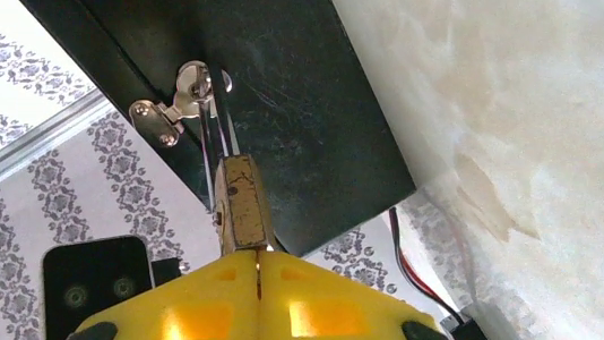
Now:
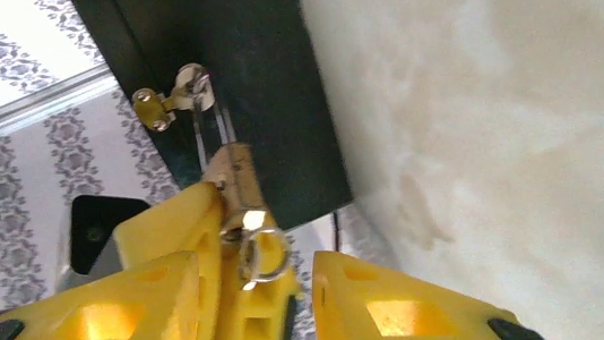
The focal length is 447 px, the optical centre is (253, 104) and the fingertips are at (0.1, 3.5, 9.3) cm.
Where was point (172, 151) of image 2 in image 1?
[188, 167]
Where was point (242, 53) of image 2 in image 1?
[251, 38]
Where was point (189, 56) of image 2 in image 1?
[187, 53]
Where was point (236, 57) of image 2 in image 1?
[245, 44]
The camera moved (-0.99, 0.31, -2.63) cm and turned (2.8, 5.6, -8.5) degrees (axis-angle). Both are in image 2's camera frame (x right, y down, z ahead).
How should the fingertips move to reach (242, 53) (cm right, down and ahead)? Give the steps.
In image 1: (251, 38)
Lens distortion: small
With the camera's turn undone = (251, 38) rotated by (-2.8, -5.6, 8.5) degrees = (216, 57)
Disparity in x = 216 - 242 = -26 px
Pixels from centre = 216 - 253 = -37 px
Depth = (focal length · move right - pixels from centre · move ahead) / disparity = (447 · (-0.99) - (-37) · (-2.63)) / (-26) = (-442.53 - 97.31) / (-26) = -539.84 / (-26) = 20.8 cm
Right of the camera = (x - centre x) · depth / focal length = (242 - 253) · 20.8 / 447 = -0.5 cm
Down from the camera = (y - centre y) · depth / focal length = (53 - 104) · 20.8 / 447 = -2.4 cm
Offset = (right, down, depth) - fingertips = (-0.5, -2.4, 20.8) - (0.1, 3.5, 9.3) = (-0.6, -5.9, 11.5) cm
If I closed now, would that point be between the fingertips? no
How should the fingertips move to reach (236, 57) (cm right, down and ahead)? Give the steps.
In image 1: (245, 44)
Lens distortion: small
With the camera's turn undone = (245, 44) rotated by (-2.8, -5.6, 8.5) degrees = (209, 62)
Disparity in x = 209 - 236 = -27 px
Pixels from centre = 209 - 253 = -44 px
Depth = (focal length · move right - pixels from centre · move ahead) / disparity = (447 · (-0.99) - (-44) · (-2.63)) / (-27) = (-442.53 - 115.72) / (-27) = -558.25 / (-27) = 20.7 cm
Right of the camera = (x - centre x) · depth / focal length = (236 - 253) · 20.7 / 447 = -0.8 cm
Down from the camera = (y - centre y) · depth / focal length = (57 - 104) · 20.7 / 447 = -2.2 cm
Offset = (right, down, depth) - fingertips = (-0.8, -2.2, 20.7) - (0.1, 3.5, 9.3) = (-0.9, -5.7, 11.4) cm
If I closed now, would that point be between the fingertips? no
